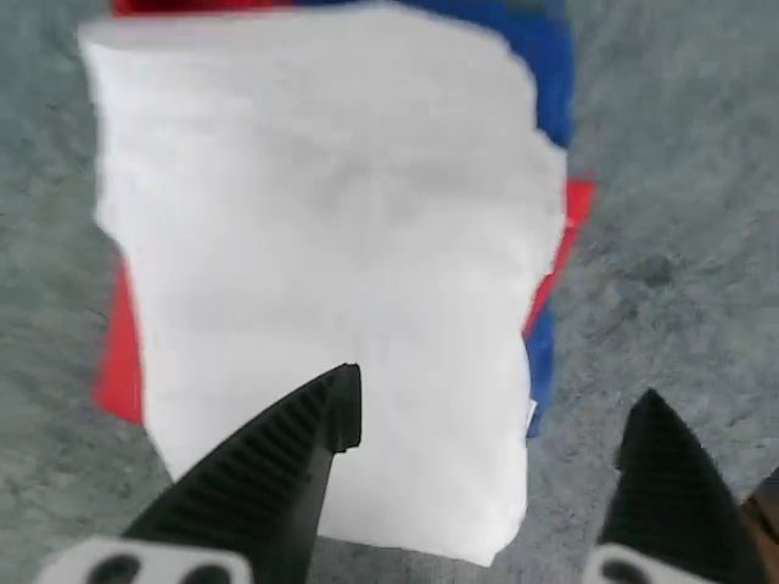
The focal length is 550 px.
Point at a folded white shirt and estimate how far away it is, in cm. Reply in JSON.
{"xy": [330, 256], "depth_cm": 18.1}
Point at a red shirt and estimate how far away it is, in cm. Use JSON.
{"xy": [117, 352], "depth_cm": 21.3}
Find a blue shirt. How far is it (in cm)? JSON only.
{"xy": [542, 74], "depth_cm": 19.7}
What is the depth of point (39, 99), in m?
0.210
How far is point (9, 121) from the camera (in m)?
0.212
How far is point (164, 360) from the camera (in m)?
0.195
